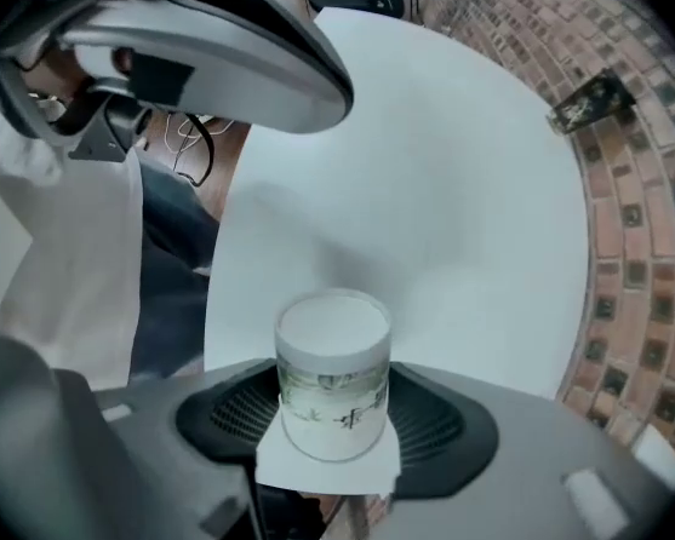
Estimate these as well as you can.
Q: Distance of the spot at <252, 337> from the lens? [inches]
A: 6.2 in
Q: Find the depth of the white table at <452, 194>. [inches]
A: 6.6 in
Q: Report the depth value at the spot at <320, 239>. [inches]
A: 6.3 in
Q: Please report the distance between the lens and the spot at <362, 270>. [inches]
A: 6.4 in
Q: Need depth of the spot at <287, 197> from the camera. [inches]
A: 6.3 in
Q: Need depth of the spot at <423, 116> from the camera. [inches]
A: 6.6 in
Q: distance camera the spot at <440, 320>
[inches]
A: 6.5 in
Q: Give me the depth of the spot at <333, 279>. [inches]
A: 6.4 in
